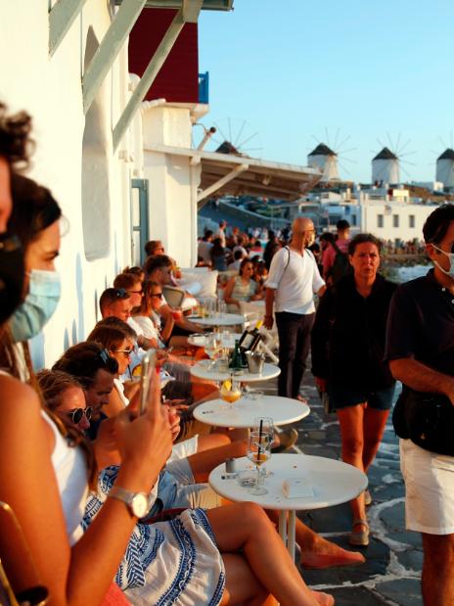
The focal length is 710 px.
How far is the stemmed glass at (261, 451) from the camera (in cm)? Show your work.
Edges: (264, 419), (259, 491)
Actual size ≈ 35.1 cm
Apparent size = √((264 − 259)² + (491 − 419)²) = 72 px
Depth = focal length × actual size ÷ apparent size = 710 × 35.1 ÷ 72 = 346.1 cm
